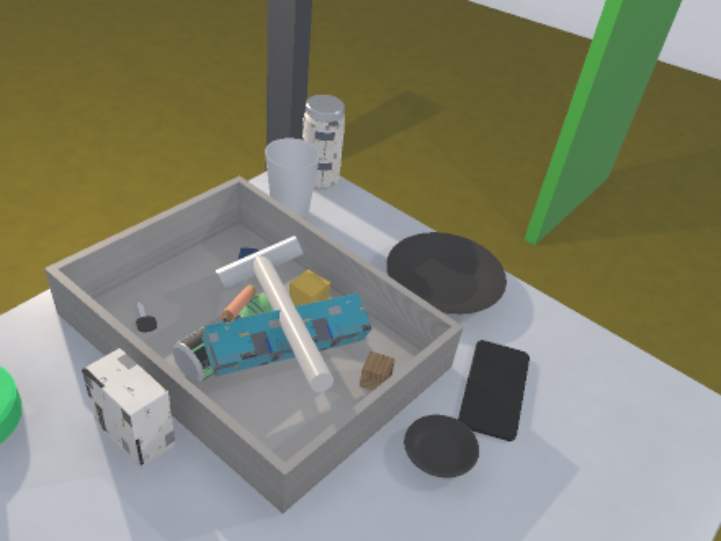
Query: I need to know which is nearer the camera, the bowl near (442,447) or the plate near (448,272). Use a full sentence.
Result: Of the bowl near (442,447) and the plate near (448,272), nearest the camera position is the bowl.
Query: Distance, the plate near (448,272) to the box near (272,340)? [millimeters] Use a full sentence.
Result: A string stretched from the plate near (448,272) to the box near (272,340) would measure 337 mm.
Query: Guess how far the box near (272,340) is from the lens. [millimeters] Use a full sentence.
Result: The range from the camera to the box near (272,340) is 832 mm.
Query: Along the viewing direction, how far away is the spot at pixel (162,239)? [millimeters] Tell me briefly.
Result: The spot at pixel (162,239) sits 993 mm from the camera.
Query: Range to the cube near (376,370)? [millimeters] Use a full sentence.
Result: Along the camera's viewing axis, the cube near (376,370) is 868 mm out.
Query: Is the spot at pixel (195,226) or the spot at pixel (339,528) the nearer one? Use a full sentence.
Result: In the depth comparison of the spot at pixel (195,226) and the spot at pixel (339,528), the closer one is the spot at pixel (339,528).
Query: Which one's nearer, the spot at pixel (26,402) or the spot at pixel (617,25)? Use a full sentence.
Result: Looking at the spot at pixel (26,402) and the spot at pixel (617,25), what sits nearer the lens is the spot at pixel (26,402).
